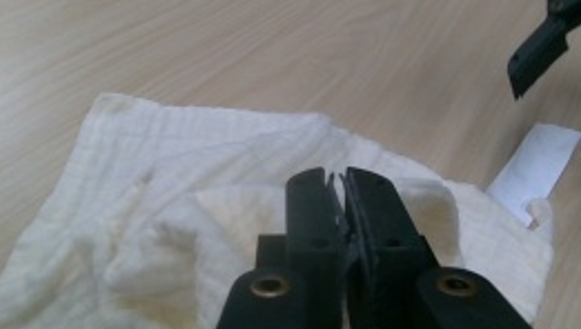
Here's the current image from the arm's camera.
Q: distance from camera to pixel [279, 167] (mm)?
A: 237 millimeters, roughly.
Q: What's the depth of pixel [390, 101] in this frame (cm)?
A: Roughly 32.3 centimeters from the viewpoint.
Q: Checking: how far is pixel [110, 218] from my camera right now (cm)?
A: Roughly 22.4 centimeters from the viewpoint.
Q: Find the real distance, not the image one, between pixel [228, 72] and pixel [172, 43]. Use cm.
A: Approximately 4.8 centimeters.
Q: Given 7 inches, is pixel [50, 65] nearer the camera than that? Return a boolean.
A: False
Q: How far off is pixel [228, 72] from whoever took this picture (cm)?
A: It's 32.0 centimeters away.
